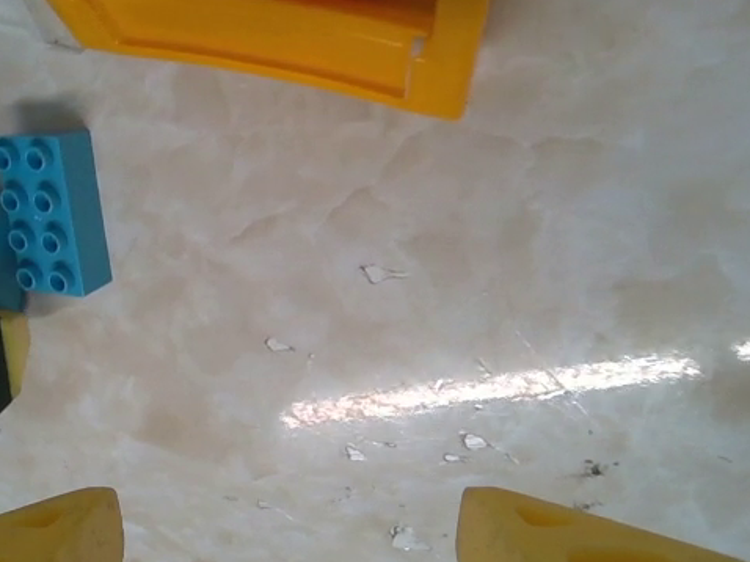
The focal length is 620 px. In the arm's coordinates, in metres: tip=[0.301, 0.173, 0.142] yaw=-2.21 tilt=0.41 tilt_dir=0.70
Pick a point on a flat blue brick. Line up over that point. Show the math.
Flat blue brick: pixel (50, 211)
Going straight down, the gripper lands at: (440, 262)
Error right in the picture ≈ -0.141 m
Error up in the picture ≈ 0.010 m
Picture right, in the arm's axes = (cos(yaw), sin(yaw)) = (cos(-2.21), sin(-2.21)) = (-0.597, -0.803)
Picture up, in the arm's axes = (-sin(yaw), cos(yaw)) = (0.803, -0.597)
Move = error right × picture right + error up × picture up = -0.141 × (-0.597, -0.803) + 0.010 × (0.803, -0.597) = (0.092, 0.107) m
Goal = tip + move = (0.301, 0.173) + (0.092, 0.107) = (0.393, 0.280) m
Distance to move = √(0.092² + 0.107²) = 0.141 m
Already lined up (within 0.02 m)? 0.141 ≥ 0.02, so no
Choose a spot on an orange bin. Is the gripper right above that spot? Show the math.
Orange bin: pixel (254, 35)
Going straight down, the gripper lands at: (440, 262)
Error right in the picture ≈ -0.047 m
Error up in the picture ≈ 0.071 m
Picture right, in the arm's axes = (cos(yaw), sin(yaw)) = (cos(-2.21), sin(-2.21)) = (-0.597, -0.803)
Picture up, in the arm's axes = (-sin(yaw), cos(yaw)) = (0.803, -0.597)
Move = error right × picture right + error up × picture up = -0.047 × (-0.597, -0.803) + 0.071 × (0.803, -0.597) = (0.085, -0.005) m
Goal = tip + move = (0.301, 0.173) + (0.085, -0.005) = (0.386, 0.168) m
Distance to move = √(0.085² + (-0.005)²) = 0.085 m
Lined up (within 0.02 m)? 0.085 ≥ 0.02, so no
